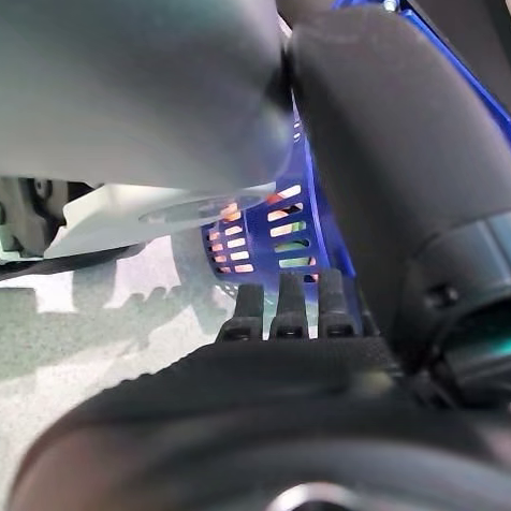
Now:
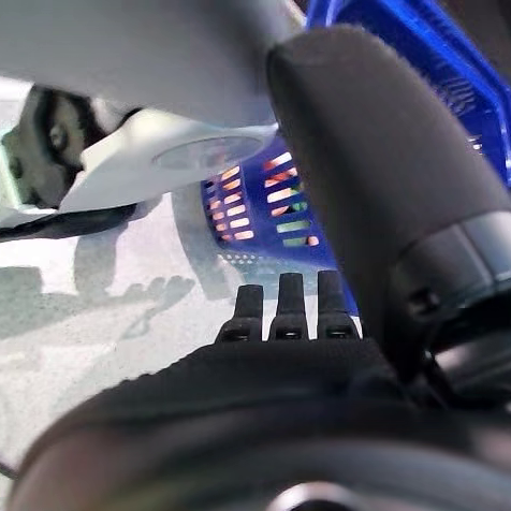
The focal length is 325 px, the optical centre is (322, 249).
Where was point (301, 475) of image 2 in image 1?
on the gripper
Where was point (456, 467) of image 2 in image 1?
on the gripper
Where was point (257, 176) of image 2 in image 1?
[260, 208]
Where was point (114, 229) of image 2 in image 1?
[108, 263]
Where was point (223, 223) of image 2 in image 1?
[223, 255]
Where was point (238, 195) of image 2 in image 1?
[240, 227]
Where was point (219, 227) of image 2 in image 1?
[218, 258]
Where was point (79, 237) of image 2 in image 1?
[73, 272]
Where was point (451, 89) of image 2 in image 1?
hidden
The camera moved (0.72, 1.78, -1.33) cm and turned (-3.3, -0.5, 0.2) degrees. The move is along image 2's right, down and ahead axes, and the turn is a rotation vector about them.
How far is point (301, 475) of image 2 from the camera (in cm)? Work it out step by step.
Match in image 1: it moves with the camera, so can't triangulate
Estimated depth ≈ 4.7 cm
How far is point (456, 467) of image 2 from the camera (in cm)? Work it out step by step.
Match in image 1: it moves with the camera, so can't triangulate
Estimated depth ≈ 4.6 cm
